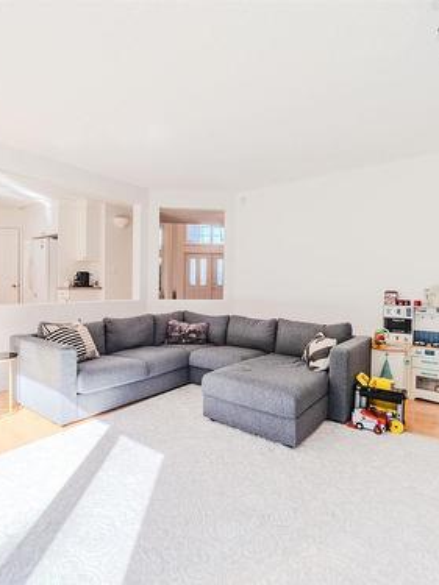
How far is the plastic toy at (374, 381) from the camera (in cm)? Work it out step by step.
Edge pixels: (355, 378), (393, 387)
Actual span: about 33.6 cm
Span in the image = sqrt((393 - 355)^2 + (387 - 378)^2) = 39 px
Focal length: about 360 px
Depth = focal length * actual span / span in the image = 360 * 33.6 / 39 = 310.2 cm
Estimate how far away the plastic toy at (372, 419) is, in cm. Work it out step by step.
Edge pixels: (351, 416), (388, 425)
Actual span: about 30.4 cm
Span in the image = sqrt((388 - 351)^2 + (425 - 416)^2) = 38 px
Depth = focal length * actual span / span in the image = 360 * 30.4 / 38 = 288.0 cm
